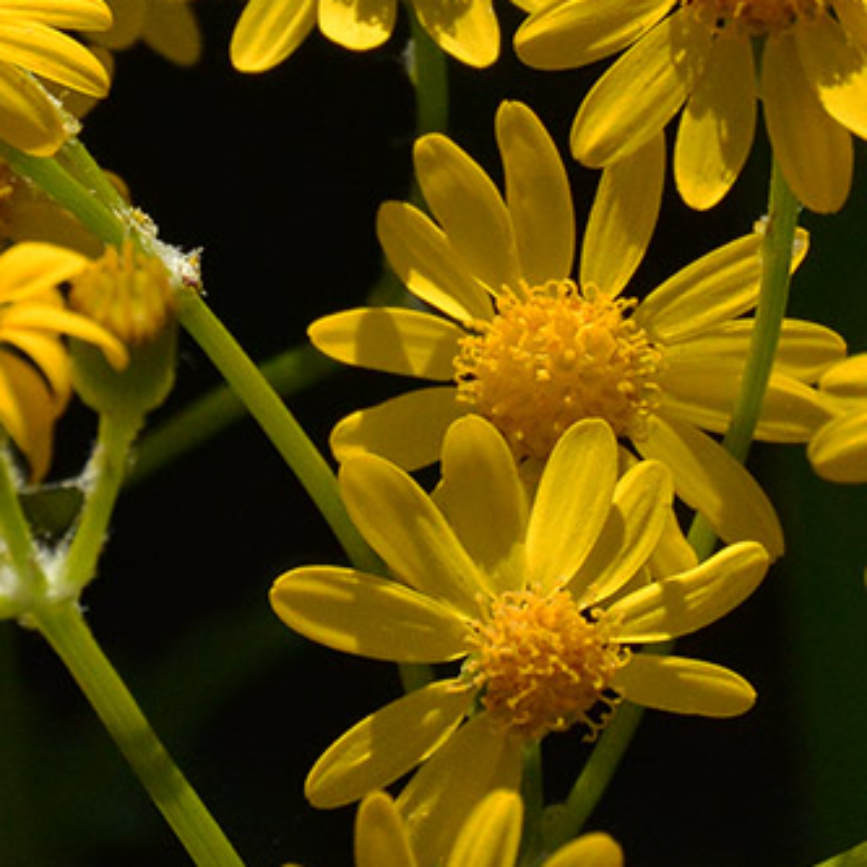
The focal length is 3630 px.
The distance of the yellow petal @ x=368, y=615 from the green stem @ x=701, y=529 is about 1.5 centimetres.
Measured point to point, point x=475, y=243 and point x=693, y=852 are 4.7 centimetres apart.
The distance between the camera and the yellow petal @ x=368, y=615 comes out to 13.9 centimetres.
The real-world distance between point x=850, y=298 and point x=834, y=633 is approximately 1.5 centimetres.
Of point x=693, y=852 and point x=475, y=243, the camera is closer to point x=475, y=243.
